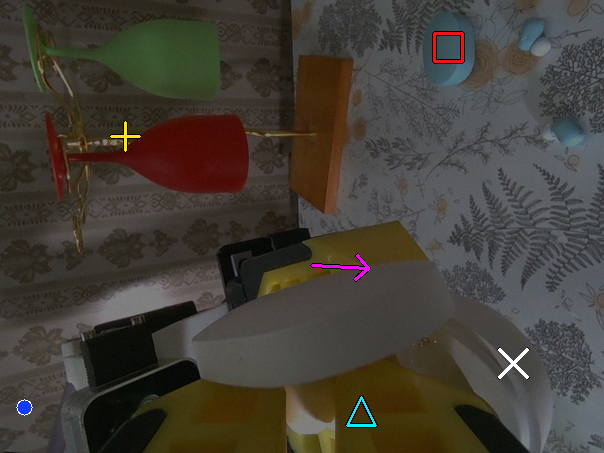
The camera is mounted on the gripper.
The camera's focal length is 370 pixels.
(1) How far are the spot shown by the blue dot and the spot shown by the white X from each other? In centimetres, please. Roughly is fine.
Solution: Approx. 77 cm.
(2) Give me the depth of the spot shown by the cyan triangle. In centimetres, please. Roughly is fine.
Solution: Approx. 6 cm.
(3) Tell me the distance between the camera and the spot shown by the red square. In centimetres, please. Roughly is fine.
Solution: Approx. 31 cm.
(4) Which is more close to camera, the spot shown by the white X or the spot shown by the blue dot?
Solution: The spot shown by the white X.
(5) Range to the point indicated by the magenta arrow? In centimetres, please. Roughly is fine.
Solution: Approx. 7 cm.
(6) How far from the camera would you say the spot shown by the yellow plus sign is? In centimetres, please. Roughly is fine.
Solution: Approx. 59 cm.
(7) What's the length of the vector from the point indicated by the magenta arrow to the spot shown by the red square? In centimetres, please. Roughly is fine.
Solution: Approx. 30 cm.
